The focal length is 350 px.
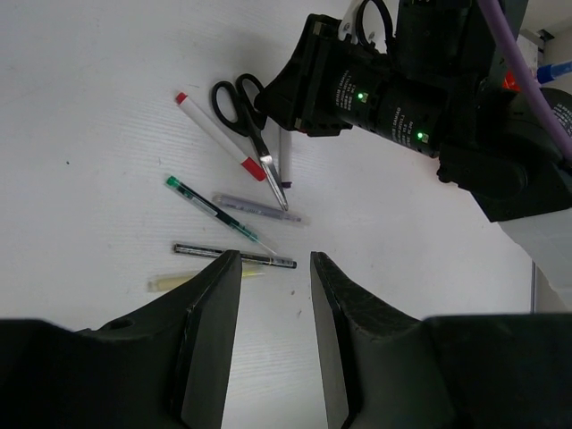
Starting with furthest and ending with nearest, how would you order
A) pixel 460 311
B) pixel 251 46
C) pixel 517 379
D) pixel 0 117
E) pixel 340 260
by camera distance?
pixel 460 311
pixel 340 260
pixel 251 46
pixel 0 117
pixel 517 379

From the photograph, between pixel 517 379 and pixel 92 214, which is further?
pixel 92 214

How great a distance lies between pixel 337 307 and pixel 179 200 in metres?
0.294

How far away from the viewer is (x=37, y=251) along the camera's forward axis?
29.0 cm

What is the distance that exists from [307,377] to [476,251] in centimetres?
38.1

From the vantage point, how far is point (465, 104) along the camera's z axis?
216 millimetres

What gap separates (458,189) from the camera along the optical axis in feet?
1.906

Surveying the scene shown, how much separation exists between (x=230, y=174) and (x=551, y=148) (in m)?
0.279

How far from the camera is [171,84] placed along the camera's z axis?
13.63 inches

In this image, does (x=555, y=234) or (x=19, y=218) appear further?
(x=19, y=218)

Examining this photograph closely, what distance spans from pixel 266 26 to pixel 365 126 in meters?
0.204

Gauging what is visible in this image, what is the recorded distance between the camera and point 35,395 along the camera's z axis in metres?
0.034

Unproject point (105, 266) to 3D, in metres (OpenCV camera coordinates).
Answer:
(-0.167, 0.043, 0.316)

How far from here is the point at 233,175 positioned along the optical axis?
0.379 meters

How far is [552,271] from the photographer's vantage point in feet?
0.821

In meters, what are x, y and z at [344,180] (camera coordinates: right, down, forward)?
(0.073, -0.051, 0.457)

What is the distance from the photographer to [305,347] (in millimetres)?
424

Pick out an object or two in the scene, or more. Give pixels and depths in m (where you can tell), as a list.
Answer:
- dark pen [203,251]: 0.357 m
- pale yellow stick [170,283]
- scissors [256,134]: 0.385 m
